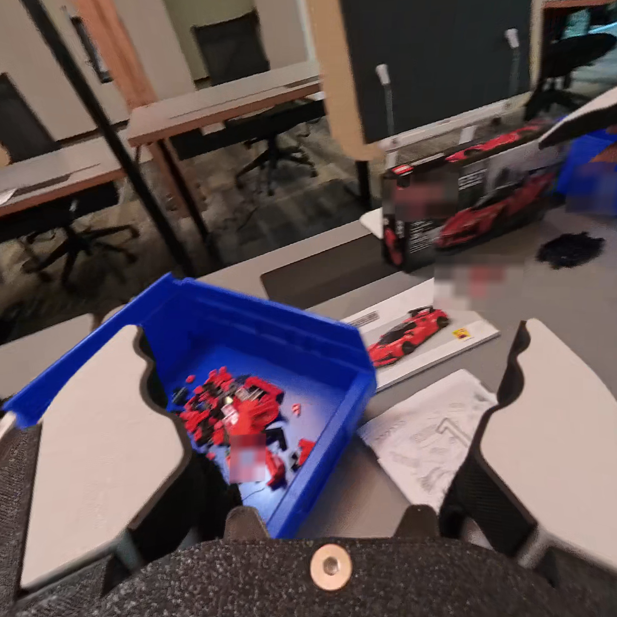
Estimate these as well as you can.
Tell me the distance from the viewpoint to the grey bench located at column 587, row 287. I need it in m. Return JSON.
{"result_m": 0.420}
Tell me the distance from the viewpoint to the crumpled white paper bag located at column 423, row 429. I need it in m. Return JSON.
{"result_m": 0.313}
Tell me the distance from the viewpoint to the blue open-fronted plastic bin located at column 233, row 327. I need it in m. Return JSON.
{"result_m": 0.430}
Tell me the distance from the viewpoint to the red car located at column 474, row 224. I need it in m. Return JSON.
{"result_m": 0.502}
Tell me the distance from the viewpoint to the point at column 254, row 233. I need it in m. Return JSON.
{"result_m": 2.294}
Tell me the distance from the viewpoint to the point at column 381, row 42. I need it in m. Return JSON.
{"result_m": 0.457}
